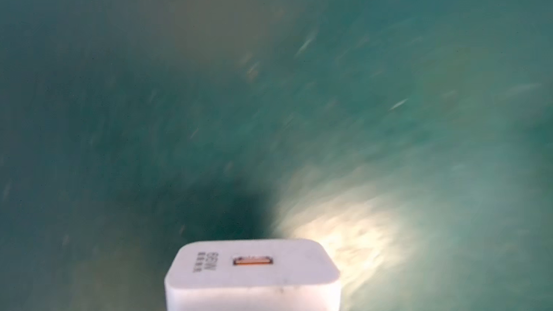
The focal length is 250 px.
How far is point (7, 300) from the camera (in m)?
0.111
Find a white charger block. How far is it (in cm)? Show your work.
Pixel: (254, 294)
Opposite edges: (167, 305), (339, 305)
Size in the image = 339 - 167 = 172 px
Real size: about 4.7 cm
Depth = focal length * real size / size in the image = 250 * 4.7 / 172 = 6.8 cm
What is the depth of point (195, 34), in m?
0.109
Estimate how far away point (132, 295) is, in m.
0.115
